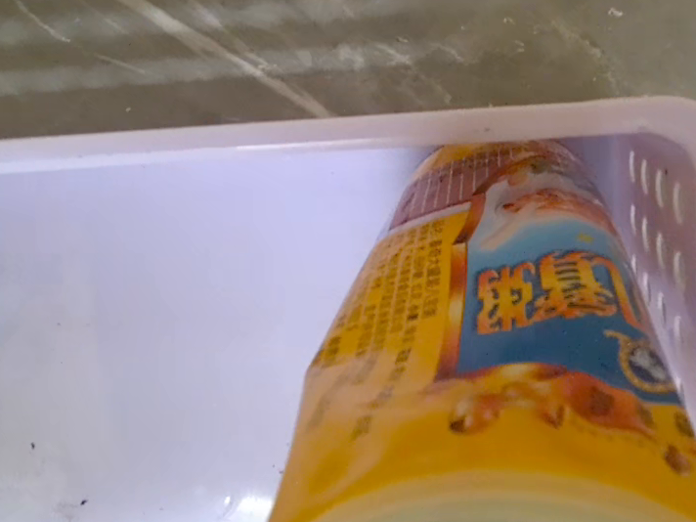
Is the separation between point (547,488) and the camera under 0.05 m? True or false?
false
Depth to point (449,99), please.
~0.209 m
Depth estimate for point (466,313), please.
~0.099 m
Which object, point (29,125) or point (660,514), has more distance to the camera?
point (29,125)
